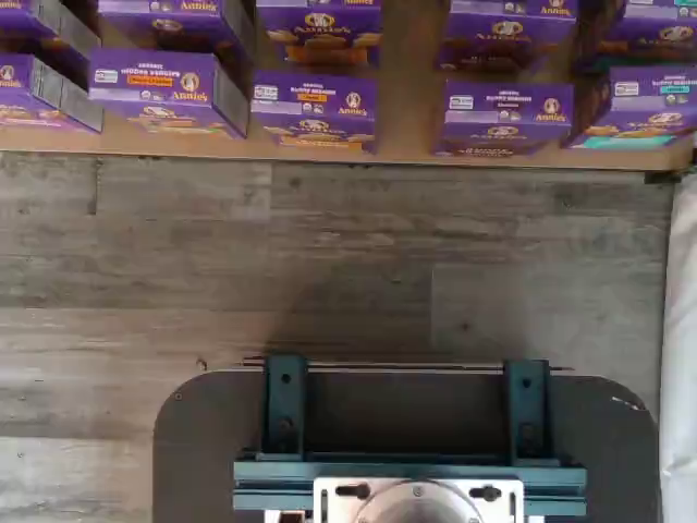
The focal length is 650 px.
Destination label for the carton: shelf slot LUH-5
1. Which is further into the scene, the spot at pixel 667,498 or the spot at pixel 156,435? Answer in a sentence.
My answer is the spot at pixel 667,498.
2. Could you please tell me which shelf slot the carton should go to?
The carton should go to shelf slot LUH-5.
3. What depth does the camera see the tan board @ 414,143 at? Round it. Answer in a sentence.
The camera is 0.92 metres from the tan board @ 414,143.
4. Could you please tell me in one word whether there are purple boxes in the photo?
Yes
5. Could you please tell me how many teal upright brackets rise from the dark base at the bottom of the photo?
Two
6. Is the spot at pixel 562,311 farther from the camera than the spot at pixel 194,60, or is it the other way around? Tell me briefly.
The spot at pixel 562,311, by depth.
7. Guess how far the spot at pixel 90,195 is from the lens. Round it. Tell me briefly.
1.02 metres from the camera.
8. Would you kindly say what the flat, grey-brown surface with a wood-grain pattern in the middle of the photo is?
A wood-look floor
